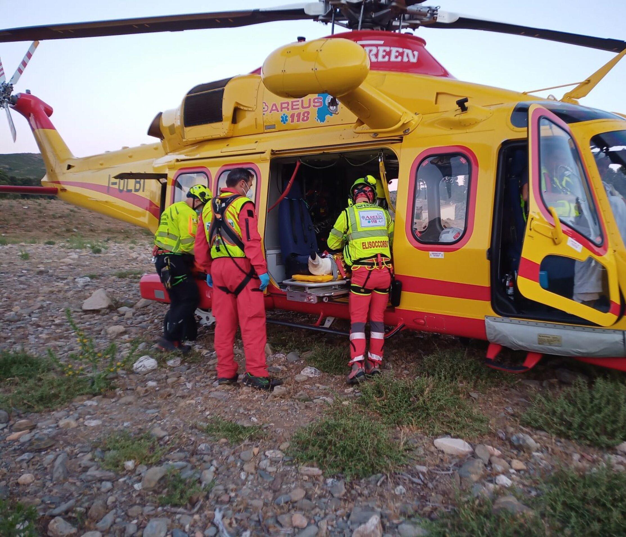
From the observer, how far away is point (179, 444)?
127 inches

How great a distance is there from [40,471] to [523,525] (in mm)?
2855

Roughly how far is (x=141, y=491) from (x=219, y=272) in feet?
6.56

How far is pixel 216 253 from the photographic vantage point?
429 cm

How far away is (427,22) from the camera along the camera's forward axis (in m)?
5.28

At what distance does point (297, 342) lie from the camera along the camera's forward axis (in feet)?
17.6

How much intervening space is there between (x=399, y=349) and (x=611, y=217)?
2.44 m

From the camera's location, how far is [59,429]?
11.3 ft

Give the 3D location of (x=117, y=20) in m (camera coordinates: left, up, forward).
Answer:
(2.12, 2.69, 4.98)

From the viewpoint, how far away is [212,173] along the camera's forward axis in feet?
18.7

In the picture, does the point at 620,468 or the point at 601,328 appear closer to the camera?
the point at 620,468

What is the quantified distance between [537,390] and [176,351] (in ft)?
11.9

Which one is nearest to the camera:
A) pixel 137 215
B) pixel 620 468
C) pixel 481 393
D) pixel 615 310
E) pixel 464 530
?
pixel 464 530

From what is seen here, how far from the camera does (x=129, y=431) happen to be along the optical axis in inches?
133

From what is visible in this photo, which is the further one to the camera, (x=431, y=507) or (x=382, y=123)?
(x=382, y=123)

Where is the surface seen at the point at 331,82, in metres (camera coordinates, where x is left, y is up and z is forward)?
(-0.14, 1.40, 3.46)

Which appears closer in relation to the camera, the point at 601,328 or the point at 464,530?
the point at 464,530

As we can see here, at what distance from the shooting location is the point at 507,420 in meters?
3.45

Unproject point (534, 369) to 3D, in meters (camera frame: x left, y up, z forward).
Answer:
(-2.05, -0.93, 4.26)

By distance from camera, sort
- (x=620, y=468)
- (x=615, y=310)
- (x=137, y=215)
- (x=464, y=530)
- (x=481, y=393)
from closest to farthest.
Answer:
(x=464, y=530) → (x=620, y=468) → (x=615, y=310) → (x=481, y=393) → (x=137, y=215)

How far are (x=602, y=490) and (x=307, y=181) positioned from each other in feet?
15.9

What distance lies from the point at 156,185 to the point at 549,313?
18.1 feet

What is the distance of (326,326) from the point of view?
4941 mm
